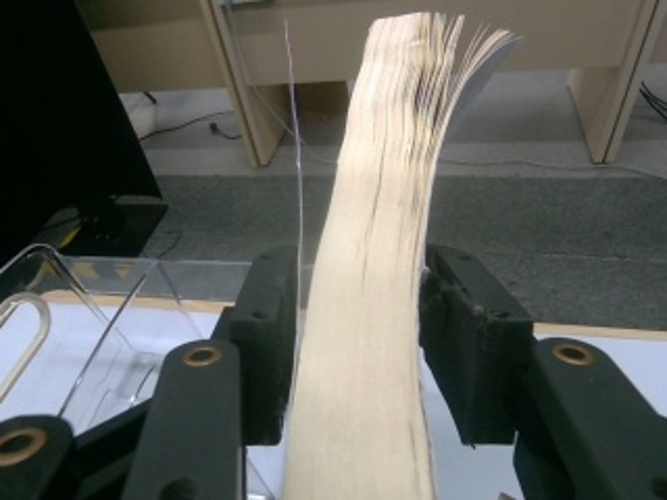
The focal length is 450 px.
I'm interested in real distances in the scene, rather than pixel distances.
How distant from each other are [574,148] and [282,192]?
1014mm

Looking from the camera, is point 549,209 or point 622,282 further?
point 549,209

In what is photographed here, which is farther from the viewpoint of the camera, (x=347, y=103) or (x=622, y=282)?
(x=347, y=103)

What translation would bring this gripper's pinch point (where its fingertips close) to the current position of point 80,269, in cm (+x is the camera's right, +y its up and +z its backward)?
(-18.0, -0.7, -19.4)

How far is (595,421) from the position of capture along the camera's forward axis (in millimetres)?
56

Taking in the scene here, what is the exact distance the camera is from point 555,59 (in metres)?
1.30

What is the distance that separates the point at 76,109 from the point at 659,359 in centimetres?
139.3

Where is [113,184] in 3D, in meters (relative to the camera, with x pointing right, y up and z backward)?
(-0.698, 0.208, -1.414)

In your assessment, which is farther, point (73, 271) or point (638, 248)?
point (638, 248)

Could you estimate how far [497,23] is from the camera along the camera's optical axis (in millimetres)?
1246

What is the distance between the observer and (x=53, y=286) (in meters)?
0.30

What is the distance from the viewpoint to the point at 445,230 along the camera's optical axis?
1.38 meters

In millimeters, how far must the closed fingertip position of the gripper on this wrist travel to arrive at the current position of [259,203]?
1523

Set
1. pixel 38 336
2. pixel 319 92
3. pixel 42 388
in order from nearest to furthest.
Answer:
pixel 38 336
pixel 42 388
pixel 319 92

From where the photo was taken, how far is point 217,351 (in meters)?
0.07

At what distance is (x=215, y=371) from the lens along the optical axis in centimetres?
6.4

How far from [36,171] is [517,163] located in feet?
5.09

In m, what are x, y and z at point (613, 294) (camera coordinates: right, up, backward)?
(0.693, -0.111, -1.135)

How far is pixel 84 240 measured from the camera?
152.8 cm

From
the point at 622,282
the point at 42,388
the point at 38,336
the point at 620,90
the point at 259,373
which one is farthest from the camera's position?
the point at 620,90

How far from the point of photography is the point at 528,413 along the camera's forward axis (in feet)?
0.23

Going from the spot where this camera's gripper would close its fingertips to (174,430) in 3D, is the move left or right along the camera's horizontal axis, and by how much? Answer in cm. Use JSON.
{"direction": "left", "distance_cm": 2.5}

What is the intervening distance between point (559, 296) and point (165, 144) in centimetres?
167.1

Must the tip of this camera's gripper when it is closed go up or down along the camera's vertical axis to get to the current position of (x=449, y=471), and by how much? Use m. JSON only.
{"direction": "down", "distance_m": 0.137}

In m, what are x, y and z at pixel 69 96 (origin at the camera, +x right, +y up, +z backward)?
(-0.719, 0.418, -1.208)

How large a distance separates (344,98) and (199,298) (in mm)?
1755

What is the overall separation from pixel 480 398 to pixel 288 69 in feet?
5.02
